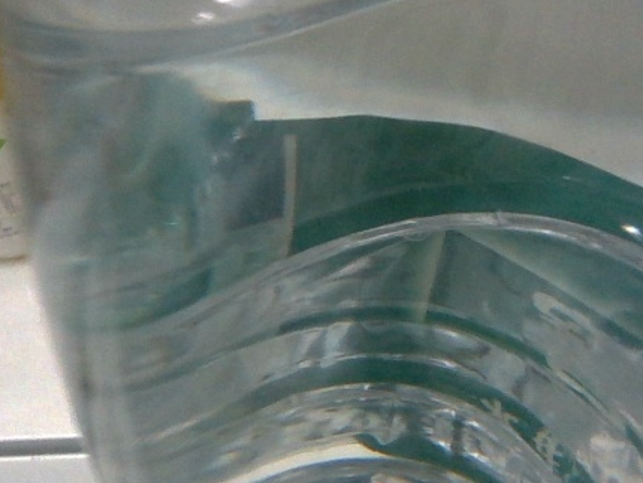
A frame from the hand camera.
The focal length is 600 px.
| range delta the spot at 3,148 minus the spot at 60,479 | 58 millimetres |
| distance between the spot at 44,473 and the spot at 29,402 | 41 millimetres |
| estimated depth of the spot at 29,402 | 316 millimetres |
